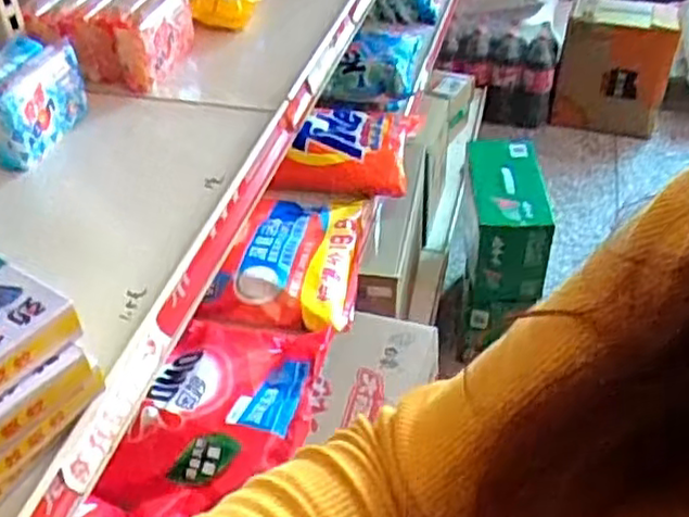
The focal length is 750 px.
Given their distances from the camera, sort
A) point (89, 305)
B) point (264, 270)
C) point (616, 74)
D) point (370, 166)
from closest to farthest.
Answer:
point (89, 305), point (264, 270), point (370, 166), point (616, 74)

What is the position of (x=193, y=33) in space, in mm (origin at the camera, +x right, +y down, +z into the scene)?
(-169, -252, 831)

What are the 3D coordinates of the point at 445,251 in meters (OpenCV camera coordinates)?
(0.266, -0.019, 1.992)

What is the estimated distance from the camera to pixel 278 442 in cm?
78.4

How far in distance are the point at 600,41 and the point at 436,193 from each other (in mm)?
1025

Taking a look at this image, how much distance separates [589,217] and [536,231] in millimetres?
844

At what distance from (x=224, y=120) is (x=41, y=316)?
381 mm

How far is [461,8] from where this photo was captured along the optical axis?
2430 mm

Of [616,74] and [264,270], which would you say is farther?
[616,74]

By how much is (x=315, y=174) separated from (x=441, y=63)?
1.417 metres

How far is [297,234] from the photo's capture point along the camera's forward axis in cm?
110.9

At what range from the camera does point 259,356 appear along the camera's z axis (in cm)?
91.1

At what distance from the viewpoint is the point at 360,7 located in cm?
95.8

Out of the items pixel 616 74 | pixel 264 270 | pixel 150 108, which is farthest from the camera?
pixel 616 74

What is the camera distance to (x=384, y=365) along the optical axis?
1257 mm

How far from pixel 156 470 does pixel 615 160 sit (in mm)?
2192

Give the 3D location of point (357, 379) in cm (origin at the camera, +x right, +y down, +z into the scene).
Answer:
(2.1, 19.7, 121.8)

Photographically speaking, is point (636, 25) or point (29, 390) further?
point (636, 25)

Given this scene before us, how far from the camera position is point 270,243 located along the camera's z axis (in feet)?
3.623

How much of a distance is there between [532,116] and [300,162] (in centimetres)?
175.0

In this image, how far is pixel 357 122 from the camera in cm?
132.4

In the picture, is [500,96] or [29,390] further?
[500,96]

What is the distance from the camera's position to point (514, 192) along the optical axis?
5.477 ft
